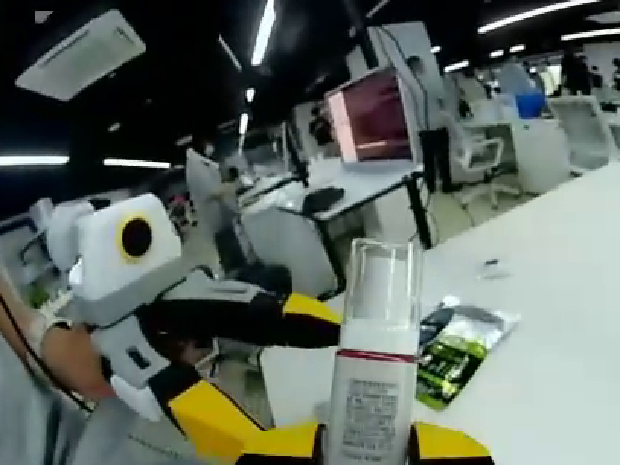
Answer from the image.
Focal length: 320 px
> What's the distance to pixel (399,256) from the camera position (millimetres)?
About 108mm from the camera.
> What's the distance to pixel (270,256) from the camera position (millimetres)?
About 1743mm from the camera.
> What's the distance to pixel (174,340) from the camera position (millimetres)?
About 196mm from the camera.
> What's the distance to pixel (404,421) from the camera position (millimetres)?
About 87mm from the camera.
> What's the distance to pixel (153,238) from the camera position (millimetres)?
About 179mm from the camera.
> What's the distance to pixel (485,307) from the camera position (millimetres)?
About 353mm from the camera.
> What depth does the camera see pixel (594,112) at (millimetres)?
About 1109mm from the camera.
